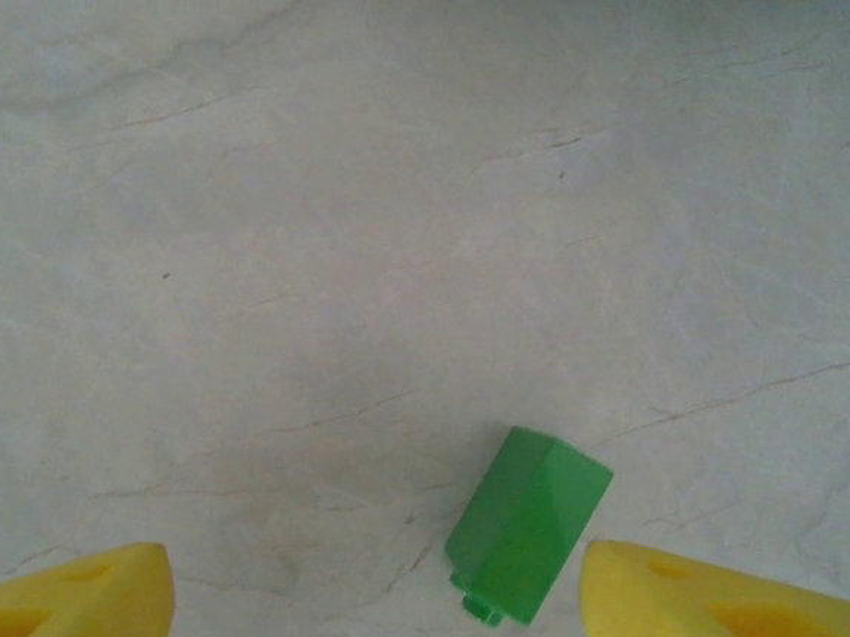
State the lateral offset of the green lego with respect to the gripper tips.
(a) right by 1.1 in
(b) left by 1.1 in
a
how much further forward from the fingertips to the green lego
(a) 0.5 in
(b) 1.8 in
(c) 0.9 in
(d) 0.2 in
c
